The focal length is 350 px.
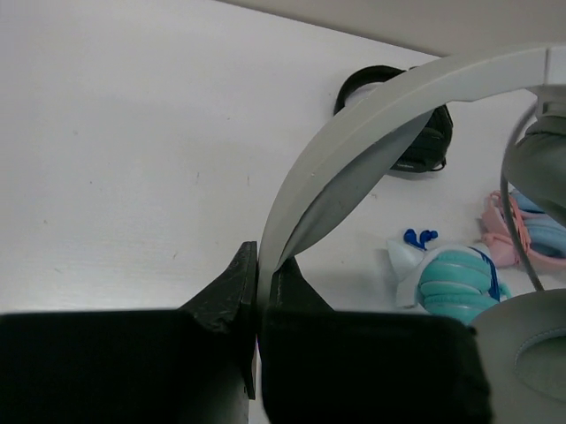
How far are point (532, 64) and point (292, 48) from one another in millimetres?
529

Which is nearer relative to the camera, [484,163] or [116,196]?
[116,196]

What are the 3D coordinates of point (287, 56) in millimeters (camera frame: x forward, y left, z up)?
(550, -8, 253)

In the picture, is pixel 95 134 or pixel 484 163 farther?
pixel 484 163

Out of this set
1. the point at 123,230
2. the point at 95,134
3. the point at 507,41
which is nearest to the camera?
the point at 123,230

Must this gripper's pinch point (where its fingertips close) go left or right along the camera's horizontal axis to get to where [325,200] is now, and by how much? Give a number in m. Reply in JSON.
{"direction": "right", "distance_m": 0.020}

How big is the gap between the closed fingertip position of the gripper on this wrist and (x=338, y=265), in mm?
307

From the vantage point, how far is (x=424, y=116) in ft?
0.329

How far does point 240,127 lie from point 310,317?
46.7 centimetres

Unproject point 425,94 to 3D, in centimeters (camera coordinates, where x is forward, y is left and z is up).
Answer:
(9.1, -3.8, 3.2)

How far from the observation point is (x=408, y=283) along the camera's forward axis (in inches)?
15.75

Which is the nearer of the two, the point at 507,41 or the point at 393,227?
the point at 393,227

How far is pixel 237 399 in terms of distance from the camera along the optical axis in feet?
0.242

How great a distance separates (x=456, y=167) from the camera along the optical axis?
0.562m

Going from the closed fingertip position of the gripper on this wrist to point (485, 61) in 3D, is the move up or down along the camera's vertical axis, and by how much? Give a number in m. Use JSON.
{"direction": "up", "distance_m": 0.057}

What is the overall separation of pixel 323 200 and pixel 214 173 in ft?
1.145

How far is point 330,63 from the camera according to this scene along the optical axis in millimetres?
570

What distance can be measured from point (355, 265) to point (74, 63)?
45.0 cm

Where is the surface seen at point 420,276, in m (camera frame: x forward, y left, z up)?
(0.398, -0.158, -0.070)

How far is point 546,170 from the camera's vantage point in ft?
0.369

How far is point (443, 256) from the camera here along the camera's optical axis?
0.414 m

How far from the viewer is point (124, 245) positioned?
0.383m

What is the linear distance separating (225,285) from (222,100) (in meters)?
0.438

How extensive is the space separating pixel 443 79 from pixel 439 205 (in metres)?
0.476

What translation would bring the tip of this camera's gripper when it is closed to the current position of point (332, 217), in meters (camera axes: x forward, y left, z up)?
(-0.030, -0.023, 0.016)

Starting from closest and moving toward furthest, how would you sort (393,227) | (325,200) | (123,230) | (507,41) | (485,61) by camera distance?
(485,61) < (325,200) < (123,230) < (393,227) < (507,41)

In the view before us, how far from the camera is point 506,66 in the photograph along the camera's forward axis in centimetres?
8.9
